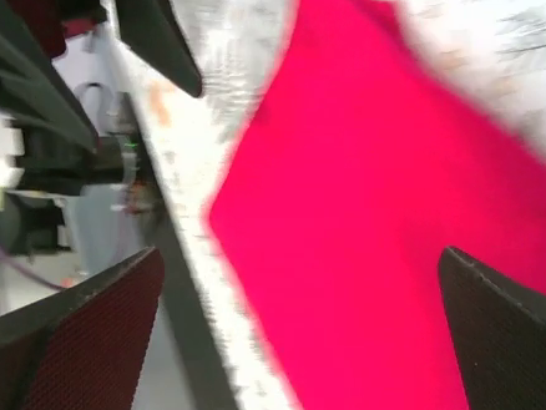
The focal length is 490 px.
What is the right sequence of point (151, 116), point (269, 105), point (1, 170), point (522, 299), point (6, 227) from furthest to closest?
point (6, 227) > point (151, 116) > point (1, 170) > point (269, 105) > point (522, 299)

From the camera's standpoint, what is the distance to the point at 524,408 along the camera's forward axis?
0.295 ft

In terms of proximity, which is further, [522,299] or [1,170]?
[1,170]

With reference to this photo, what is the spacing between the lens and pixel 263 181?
340mm

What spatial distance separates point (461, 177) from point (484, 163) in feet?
0.037

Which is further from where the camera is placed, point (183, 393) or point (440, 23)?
point (183, 393)

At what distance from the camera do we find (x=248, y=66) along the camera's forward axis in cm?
37.6

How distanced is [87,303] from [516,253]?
0.158 meters

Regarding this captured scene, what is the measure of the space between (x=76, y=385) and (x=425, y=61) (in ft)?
0.666

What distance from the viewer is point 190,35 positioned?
46.7 centimetres

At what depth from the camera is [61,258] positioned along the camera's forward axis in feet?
8.041

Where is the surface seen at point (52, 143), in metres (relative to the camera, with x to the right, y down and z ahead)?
(-0.247, -0.069, 0.564)

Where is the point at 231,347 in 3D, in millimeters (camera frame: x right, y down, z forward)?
(-37, 129, 450)

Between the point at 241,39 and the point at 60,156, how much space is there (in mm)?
291

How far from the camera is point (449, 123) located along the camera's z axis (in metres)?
0.209

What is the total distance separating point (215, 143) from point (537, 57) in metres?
0.300

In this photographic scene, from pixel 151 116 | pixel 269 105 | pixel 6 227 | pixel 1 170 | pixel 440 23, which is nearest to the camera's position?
pixel 440 23

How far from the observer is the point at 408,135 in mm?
227

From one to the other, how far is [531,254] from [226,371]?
34.4cm

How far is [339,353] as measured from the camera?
0.279 meters

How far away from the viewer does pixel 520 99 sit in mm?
191

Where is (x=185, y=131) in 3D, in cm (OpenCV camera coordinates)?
(-8.7, -7.4, 49.5)

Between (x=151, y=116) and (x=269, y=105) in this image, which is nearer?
(x=269, y=105)
